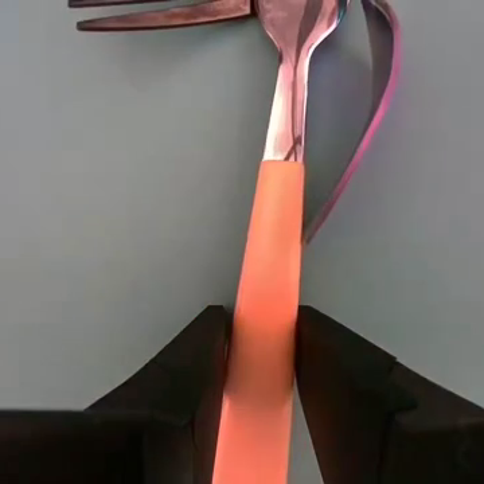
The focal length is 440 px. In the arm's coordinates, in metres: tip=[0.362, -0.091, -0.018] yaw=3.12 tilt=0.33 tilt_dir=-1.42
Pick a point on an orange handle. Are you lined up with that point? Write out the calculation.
Orange handle: pixel (253, 451)
Where the gripper would land: (256, 322)
Offset right in the picture ≈ -0.001 m
Offset up in the picture ≈ -0.024 m
Picture right, in the arm's axes = (cos(yaw), sin(yaw)) = (cos(3.12), sin(3.12)) = (-1.000, 0.022)
Picture up, in the arm's axes = (-sin(yaw), cos(yaw)) = (-0.022, -1.000)
Move = offset right × picture right + offset up × picture up = -0.001 × (-1.000, 0.022) + (-0.024) × (-0.022, -1.000) = (0.002, 0.024) m
Target = tip + move = (0.362, -0.091) + (0.002, 0.024) = (0.364, -0.067) m
Distance to move = √(0.002² + 0.024²) = 0.024 m
Lined up (within 0.02 m)? 0.024 ≥ 0.02, so no
